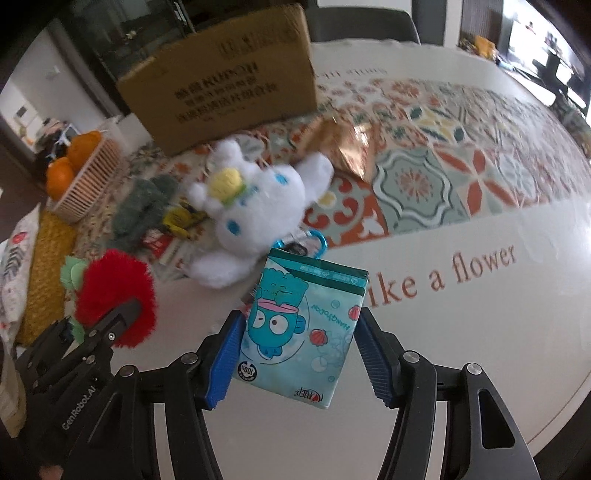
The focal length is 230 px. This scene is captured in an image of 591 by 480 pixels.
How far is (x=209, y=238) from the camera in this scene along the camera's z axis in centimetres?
21.5

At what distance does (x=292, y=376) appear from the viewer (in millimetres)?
89

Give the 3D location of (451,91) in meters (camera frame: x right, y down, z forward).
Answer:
(0.275, -0.292, 0.259)

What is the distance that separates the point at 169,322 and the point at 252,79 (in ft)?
0.909

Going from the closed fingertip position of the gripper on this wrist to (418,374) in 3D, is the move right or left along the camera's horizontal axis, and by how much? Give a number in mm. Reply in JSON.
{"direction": "right", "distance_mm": 38}

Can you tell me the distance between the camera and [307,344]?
0.093 meters

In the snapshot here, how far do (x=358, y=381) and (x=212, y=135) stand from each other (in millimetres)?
328

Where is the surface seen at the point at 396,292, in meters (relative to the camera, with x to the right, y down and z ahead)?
(0.077, 0.030, 0.166)

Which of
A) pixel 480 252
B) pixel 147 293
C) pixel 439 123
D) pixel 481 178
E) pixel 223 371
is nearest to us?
pixel 223 371

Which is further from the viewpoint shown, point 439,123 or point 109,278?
point 439,123

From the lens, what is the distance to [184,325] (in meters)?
0.185

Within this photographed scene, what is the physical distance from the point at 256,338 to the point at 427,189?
0.670 feet

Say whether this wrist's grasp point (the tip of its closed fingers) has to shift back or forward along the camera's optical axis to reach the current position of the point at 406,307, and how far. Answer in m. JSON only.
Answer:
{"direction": "forward", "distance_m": 0.031}

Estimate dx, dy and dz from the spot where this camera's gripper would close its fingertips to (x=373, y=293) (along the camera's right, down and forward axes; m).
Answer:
(0.057, -0.006, 0.040)

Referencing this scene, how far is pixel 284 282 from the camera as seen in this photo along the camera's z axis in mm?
104

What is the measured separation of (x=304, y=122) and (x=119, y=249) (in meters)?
0.277

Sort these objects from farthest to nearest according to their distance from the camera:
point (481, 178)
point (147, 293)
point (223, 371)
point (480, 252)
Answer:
point (481, 178) → point (480, 252) → point (147, 293) → point (223, 371)

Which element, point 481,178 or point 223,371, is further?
point 481,178

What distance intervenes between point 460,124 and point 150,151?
50.4cm

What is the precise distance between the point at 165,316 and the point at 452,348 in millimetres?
260

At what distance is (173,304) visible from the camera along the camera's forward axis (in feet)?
0.639

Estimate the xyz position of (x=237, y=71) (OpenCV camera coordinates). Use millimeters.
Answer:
(-69, -204, 186)

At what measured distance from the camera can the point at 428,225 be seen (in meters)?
0.181

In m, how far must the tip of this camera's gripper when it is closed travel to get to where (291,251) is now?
0.060

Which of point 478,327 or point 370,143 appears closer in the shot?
point 478,327

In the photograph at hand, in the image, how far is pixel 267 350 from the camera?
9.4 centimetres

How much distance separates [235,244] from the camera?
164mm
